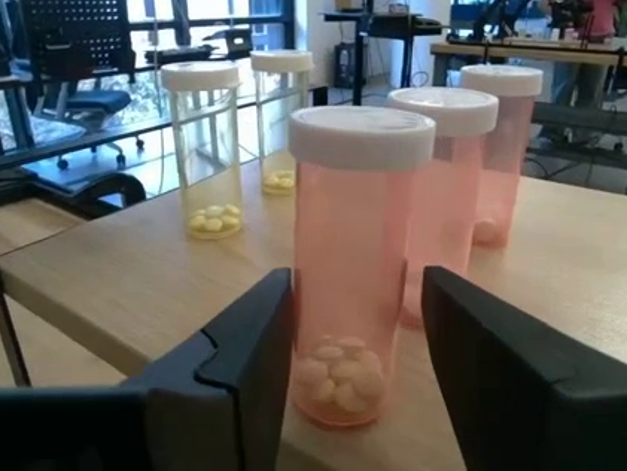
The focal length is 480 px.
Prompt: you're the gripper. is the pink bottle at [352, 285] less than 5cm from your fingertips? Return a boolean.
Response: true

